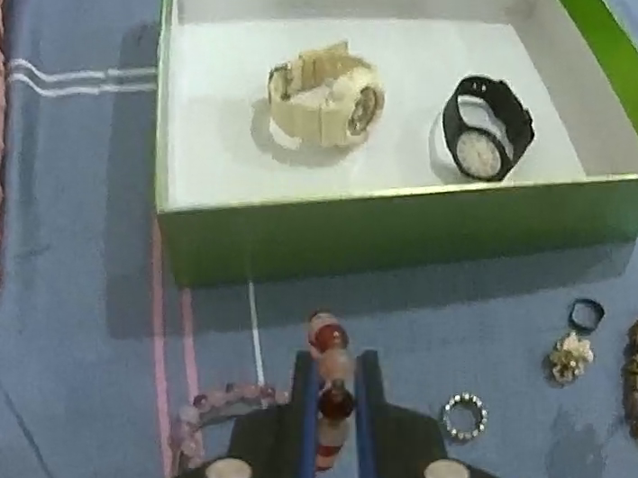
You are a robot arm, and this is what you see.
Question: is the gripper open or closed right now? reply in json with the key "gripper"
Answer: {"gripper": "closed"}

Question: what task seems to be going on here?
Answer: it looks like jewellery and watches are being picked up and put away in the box.

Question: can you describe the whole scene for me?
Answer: a green box with a white inside sits on a blue cloth with pink and white stripes, and there are two watches in it, one cream and one black. beaded jewellery, a couple of rings and a flower-shaped piece lie on the cloth outside the box. the gripper is at the bottom of the view, by a red and pale beaded piece.

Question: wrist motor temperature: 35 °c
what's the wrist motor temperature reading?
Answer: the wrist motor is at 35 °c.

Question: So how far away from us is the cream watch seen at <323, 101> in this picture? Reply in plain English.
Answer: The camera is separated from the cream watch seen at <323, 101> by 28.0 centimetres.

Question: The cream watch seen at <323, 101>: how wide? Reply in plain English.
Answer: Measured across, the cream watch seen at <323, 101> comes to 6.2 centimetres.

